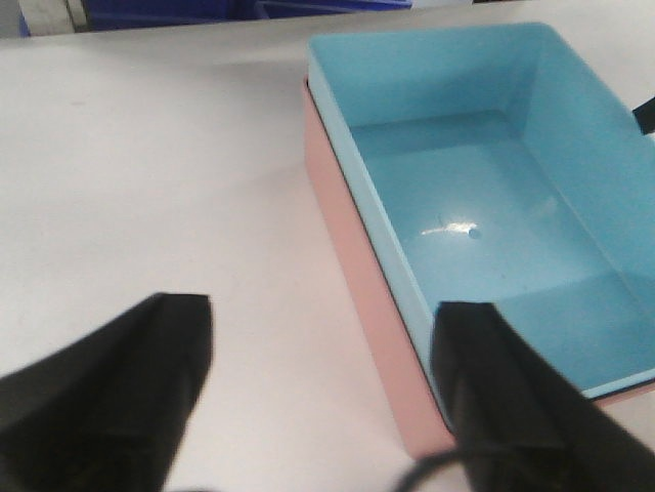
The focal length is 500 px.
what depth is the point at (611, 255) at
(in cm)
Somewhere near 45.5cm.

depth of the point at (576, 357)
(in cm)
Its depth is about 40.0cm.

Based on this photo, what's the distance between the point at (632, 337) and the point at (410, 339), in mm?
It's about 233mm.

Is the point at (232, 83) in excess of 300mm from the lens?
Yep.

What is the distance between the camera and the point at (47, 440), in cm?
About 6.6cm from the camera.

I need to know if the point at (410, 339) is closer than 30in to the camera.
Yep.

